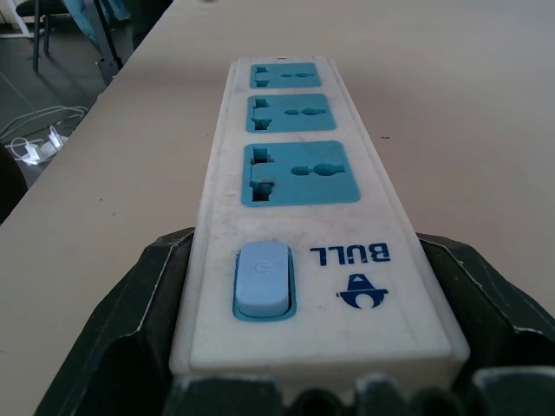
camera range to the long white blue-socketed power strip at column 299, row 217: 0.09 m
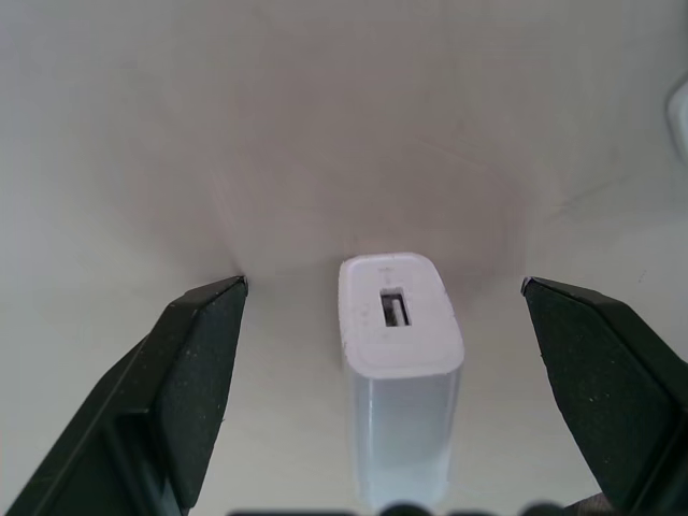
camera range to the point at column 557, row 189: 0.10 m
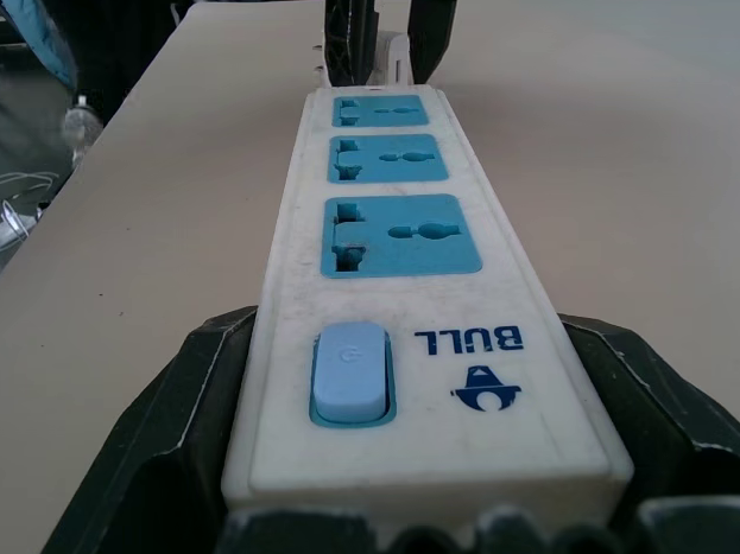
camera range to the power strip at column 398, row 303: 0.08 m
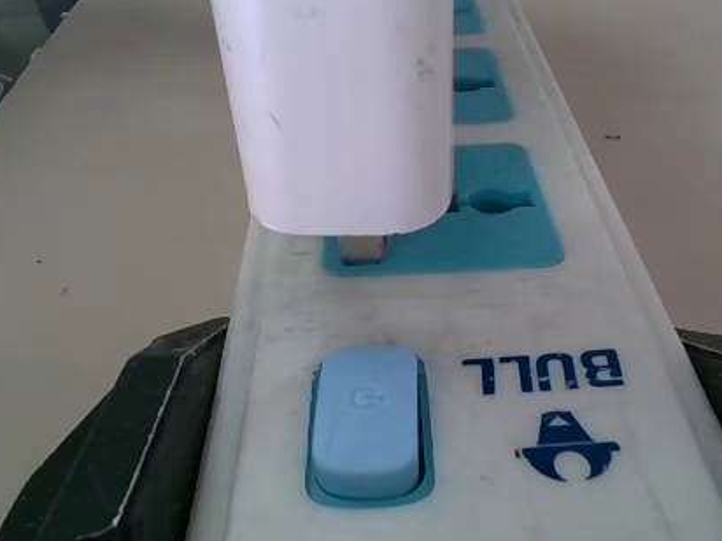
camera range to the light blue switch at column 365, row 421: 0.07 m
